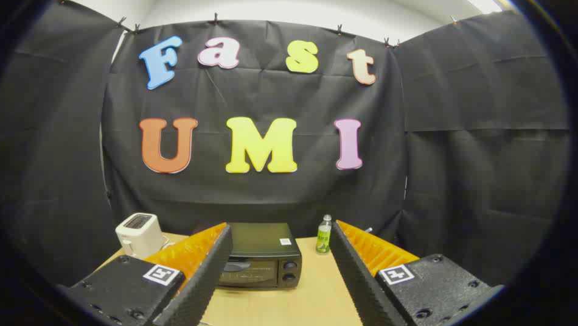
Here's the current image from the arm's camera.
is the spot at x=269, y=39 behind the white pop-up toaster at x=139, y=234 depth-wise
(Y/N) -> Y.
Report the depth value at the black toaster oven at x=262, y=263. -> About 18 inches.
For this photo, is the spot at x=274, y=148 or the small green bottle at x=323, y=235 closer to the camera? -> Pretty sure it's the small green bottle at x=323, y=235.
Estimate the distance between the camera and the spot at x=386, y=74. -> Close to 39 inches.
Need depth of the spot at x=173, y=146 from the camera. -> 33 inches.
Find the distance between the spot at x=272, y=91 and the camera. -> The depth is 37 inches.
